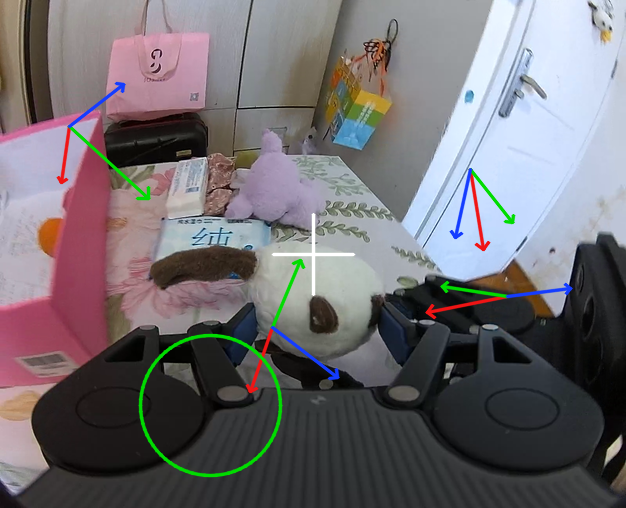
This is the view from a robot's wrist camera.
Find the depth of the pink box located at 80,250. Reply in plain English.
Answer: Around 169 millimetres.
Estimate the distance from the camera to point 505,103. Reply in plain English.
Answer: Roughly 596 millimetres.
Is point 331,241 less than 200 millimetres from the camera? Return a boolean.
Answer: False
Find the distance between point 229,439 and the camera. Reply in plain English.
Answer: Roughly 45 millimetres.
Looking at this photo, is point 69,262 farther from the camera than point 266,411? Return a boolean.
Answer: True
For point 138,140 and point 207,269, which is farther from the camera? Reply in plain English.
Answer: It's point 138,140.
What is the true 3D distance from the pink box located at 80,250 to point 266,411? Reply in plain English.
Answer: About 206 millimetres apart.
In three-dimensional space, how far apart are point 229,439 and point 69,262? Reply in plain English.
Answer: My estimate is 176 millimetres.
